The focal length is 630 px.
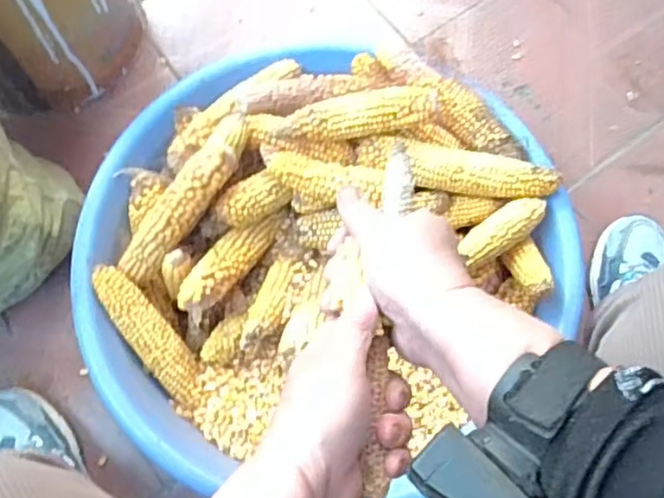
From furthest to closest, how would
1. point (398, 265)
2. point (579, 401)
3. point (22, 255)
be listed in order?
1. point (22, 255)
2. point (398, 265)
3. point (579, 401)

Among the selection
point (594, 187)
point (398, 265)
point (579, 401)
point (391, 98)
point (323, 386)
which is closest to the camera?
point (579, 401)

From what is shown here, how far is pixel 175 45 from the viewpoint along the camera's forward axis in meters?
0.90

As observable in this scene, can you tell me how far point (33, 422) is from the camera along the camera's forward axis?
0.67 metres

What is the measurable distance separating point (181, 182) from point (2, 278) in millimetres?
241

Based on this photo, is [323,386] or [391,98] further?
[391,98]

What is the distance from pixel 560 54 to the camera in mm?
892

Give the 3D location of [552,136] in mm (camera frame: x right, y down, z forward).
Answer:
(299, -153, 858)

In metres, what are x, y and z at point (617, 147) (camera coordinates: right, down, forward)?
(0.380, -0.135, 0.842)

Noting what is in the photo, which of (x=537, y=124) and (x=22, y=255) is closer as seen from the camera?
(x=22, y=255)

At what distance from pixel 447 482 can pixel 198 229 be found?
1.378 feet

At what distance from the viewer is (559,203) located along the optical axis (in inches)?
24.84

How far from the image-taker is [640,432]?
264 millimetres

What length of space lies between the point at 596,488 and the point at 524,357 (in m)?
0.07

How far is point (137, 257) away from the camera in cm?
61.7

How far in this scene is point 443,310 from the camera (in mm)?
345

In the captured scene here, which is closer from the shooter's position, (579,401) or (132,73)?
(579,401)

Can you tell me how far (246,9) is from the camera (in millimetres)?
915

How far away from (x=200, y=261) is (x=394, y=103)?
0.783 feet

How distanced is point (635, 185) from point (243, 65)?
525mm

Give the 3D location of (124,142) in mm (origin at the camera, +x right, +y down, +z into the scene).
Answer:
(-214, -110, 654)

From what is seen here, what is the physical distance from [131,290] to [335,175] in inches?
8.83

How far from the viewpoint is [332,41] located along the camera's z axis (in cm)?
91.7
